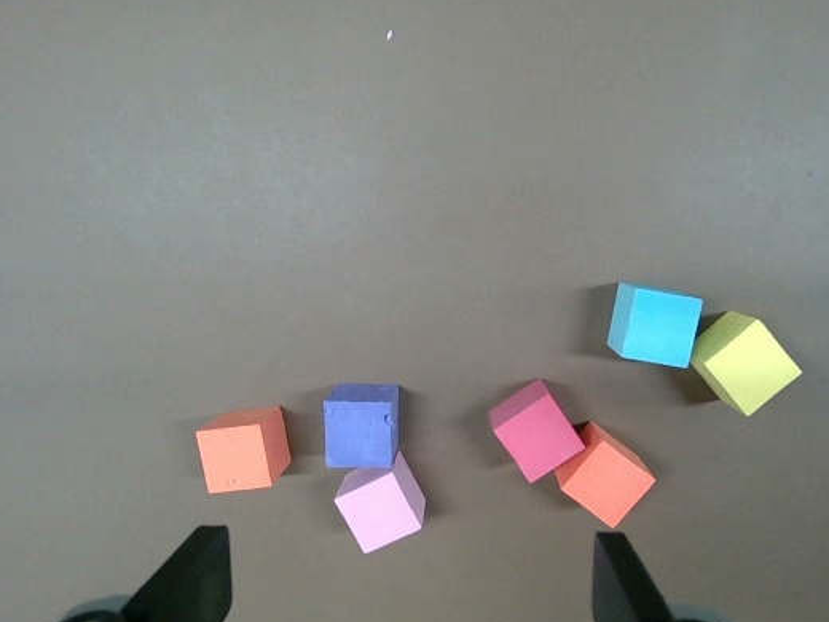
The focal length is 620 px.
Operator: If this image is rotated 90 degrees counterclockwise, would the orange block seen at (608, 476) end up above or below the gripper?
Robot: Above.
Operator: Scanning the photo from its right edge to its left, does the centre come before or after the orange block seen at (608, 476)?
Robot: After.
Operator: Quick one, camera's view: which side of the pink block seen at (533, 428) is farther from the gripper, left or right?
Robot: Right.
